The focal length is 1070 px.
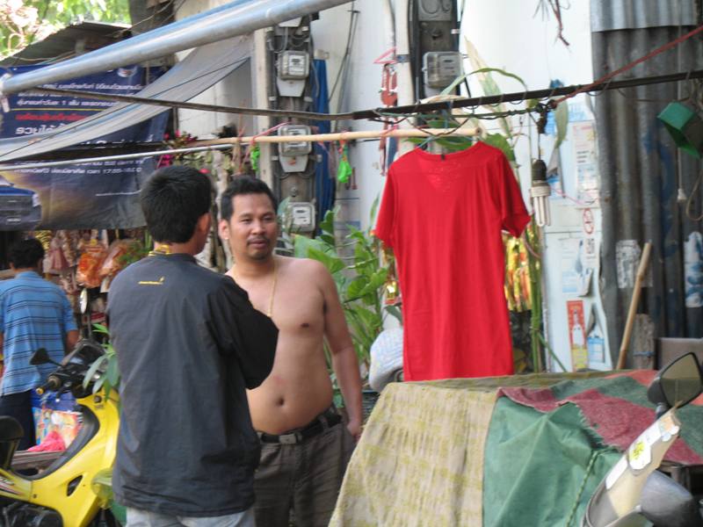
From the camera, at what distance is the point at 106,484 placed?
6.00 metres

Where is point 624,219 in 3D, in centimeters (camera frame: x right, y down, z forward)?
(139, -23, 545)

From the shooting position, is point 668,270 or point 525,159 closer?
point 668,270

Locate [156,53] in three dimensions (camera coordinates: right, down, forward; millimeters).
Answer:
(-810, -876, 4438)

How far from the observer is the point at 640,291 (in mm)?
5379

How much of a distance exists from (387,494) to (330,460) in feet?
1.90

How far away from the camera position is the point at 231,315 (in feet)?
12.8

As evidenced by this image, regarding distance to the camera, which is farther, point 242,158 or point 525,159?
point 242,158

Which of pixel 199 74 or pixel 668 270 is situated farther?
pixel 199 74

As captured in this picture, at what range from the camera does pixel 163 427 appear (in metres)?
3.90

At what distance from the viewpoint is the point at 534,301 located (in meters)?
6.63

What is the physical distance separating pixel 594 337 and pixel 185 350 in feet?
11.8

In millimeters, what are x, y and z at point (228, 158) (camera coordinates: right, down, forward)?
(-1134, -964, 9789)

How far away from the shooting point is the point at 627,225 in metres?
5.44

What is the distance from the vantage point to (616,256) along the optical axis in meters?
5.47

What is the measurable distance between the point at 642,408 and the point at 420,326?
259cm

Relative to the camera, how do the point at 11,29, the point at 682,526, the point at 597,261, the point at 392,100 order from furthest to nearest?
the point at 11,29, the point at 392,100, the point at 597,261, the point at 682,526

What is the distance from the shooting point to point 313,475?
15.5 feet

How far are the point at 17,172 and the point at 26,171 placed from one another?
0.09 meters

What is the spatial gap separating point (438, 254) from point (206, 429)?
236cm

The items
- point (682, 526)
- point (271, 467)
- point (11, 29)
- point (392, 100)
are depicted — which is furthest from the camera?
point (11, 29)

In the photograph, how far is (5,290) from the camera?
835 centimetres

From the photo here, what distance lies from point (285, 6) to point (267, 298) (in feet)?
5.41
